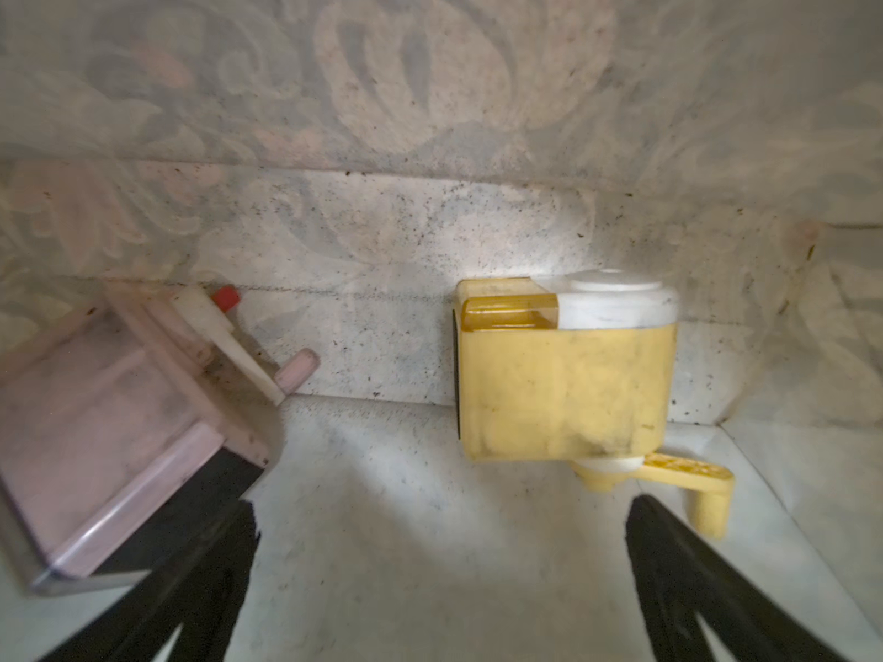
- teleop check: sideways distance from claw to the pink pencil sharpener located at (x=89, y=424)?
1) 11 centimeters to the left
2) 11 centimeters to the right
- 1
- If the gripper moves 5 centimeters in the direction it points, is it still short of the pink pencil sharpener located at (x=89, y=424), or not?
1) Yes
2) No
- 2
